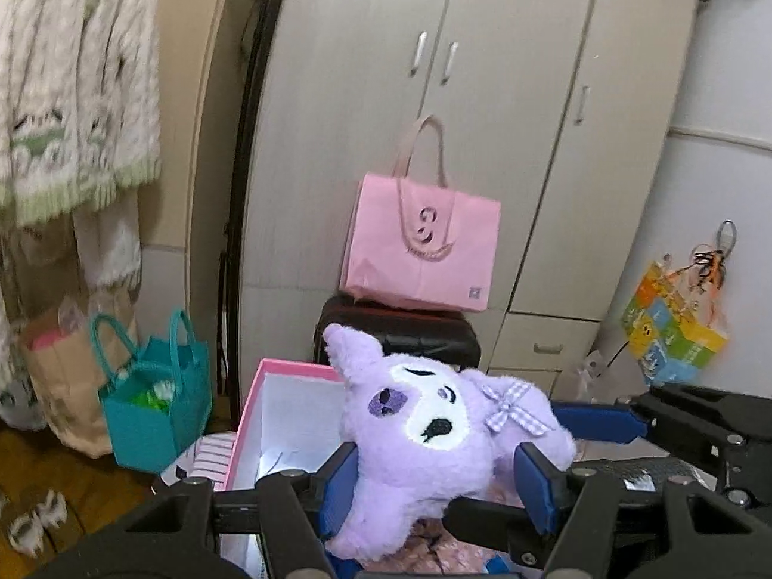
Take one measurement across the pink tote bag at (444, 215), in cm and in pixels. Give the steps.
Actual span ≈ 31.3 cm
Endpoints: (356, 202), (498, 224)
Span in the image = sqrt((498 - 356)^2 + (224 - 202)^2) = 144 px
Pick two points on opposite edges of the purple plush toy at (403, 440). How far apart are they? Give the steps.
Actual span ≈ 5.0 cm
Endpoints: (354, 442), (492, 439)
Span in the image = sqrt((492 - 354)^2 + (442 - 439)^2) = 138 px
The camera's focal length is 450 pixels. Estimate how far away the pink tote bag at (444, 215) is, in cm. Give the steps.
Distance from the camera = focal length * actual span / span in the image = 450 * 31.3 / 144 = 97.8 cm
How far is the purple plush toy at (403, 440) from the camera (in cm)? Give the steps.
Distance from the camera = focal length * actual span / span in the image = 450 * 5.0 / 138 = 16.3 cm
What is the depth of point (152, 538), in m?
0.063
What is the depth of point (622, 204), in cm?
111.8
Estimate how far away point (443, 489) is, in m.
0.147
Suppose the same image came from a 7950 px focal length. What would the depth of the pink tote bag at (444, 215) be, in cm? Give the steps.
Distance from the camera = focal length * actual span / span in the image = 7950 * 31.3 / 144 = 1728.0 cm
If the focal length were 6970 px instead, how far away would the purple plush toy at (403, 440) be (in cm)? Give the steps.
Distance from the camera = focal length * actual span / span in the image = 6970 * 5.0 / 138 = 252.5 cm
